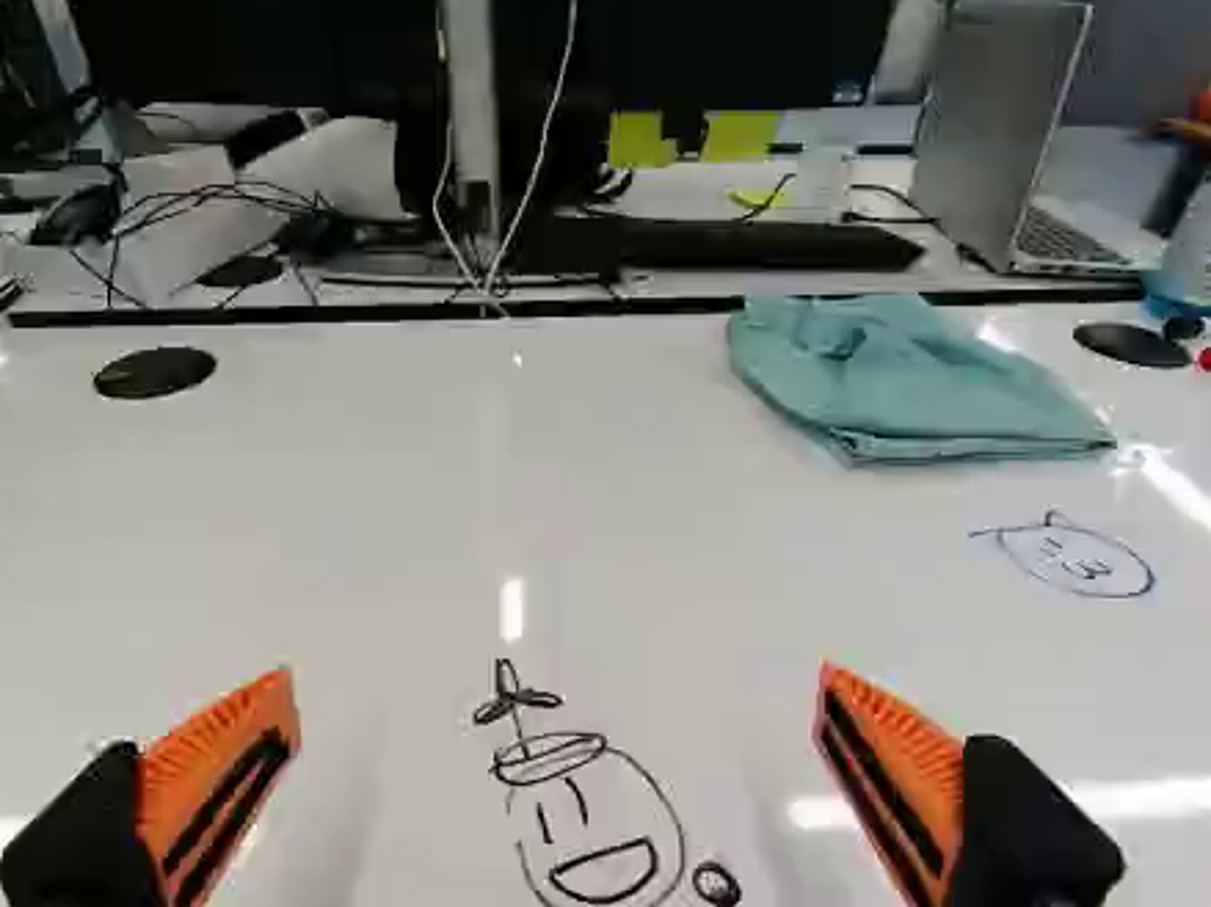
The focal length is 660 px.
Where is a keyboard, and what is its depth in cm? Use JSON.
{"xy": [580, 246], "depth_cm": 68.0}
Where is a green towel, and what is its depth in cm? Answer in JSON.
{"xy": [873, 376], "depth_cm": 46.8}
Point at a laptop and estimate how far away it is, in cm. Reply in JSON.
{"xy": [1008, 53], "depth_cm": 65.4}
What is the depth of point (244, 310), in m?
0.614
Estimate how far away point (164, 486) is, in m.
0.389
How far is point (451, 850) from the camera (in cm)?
22.0
